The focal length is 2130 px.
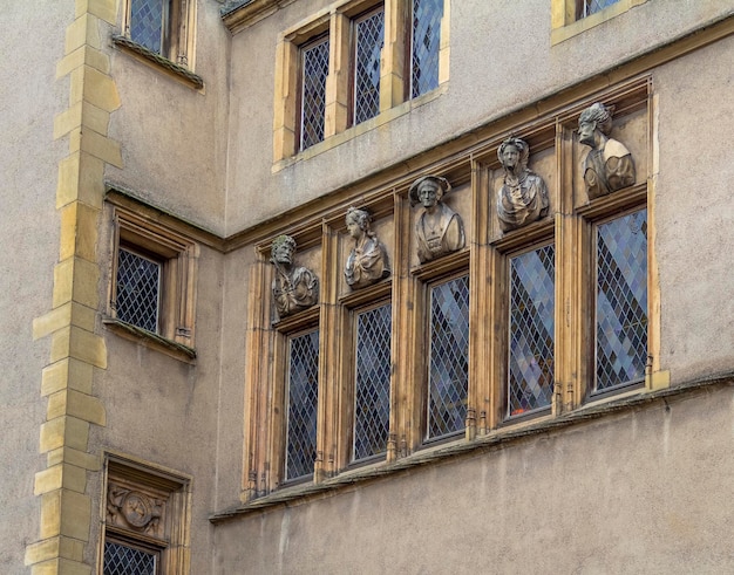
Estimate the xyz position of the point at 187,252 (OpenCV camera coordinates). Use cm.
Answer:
(-157, -31, 1862)

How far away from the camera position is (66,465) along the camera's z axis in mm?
16875

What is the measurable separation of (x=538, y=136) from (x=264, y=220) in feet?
9.99

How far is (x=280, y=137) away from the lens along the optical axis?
18938mm

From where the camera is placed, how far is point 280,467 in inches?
707

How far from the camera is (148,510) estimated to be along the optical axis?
1766 cm

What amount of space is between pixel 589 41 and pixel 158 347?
451 centimetres

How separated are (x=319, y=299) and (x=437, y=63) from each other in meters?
2.22

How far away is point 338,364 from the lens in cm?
1764

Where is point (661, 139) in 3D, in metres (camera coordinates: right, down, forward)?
(2.17, -1.09, 15.66)

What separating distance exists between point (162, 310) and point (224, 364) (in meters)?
0.72

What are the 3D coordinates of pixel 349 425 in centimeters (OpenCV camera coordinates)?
(-14, 114, 1752)

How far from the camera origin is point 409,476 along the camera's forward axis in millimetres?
16547

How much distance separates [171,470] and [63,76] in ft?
11.6

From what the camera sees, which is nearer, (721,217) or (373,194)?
(721,217)

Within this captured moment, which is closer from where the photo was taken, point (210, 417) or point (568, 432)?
point (568, 432)

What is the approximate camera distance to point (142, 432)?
17.7 metres

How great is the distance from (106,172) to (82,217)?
0.54m

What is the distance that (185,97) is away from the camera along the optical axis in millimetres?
19047

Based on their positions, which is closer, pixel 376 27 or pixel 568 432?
pixel 568 432

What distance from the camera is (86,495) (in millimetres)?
16984
